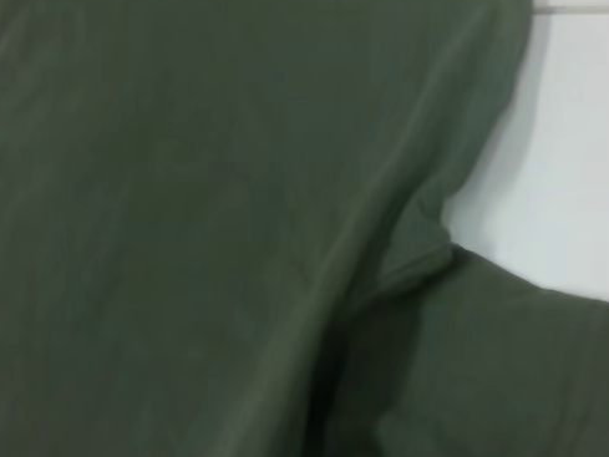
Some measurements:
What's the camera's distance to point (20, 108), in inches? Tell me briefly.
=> The z-distance from the camera to point (20, 108) is 13.5 in.
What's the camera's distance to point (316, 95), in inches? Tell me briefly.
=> The z-distance from the camera to point (316, 95) is 12.1 in.
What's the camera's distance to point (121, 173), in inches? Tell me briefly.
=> The z-distance from the camera to point (121, 173) is 12.2 in.
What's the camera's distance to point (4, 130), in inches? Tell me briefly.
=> The z-distance from the camera to point (4, 130) is 13.4 in.
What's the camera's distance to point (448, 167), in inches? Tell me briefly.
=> The z-distance from the camera to point (448, 167) is 10.7 in.
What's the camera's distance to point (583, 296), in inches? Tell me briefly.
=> The z-distance from the camera to point (583, 296) is 9.5 in.
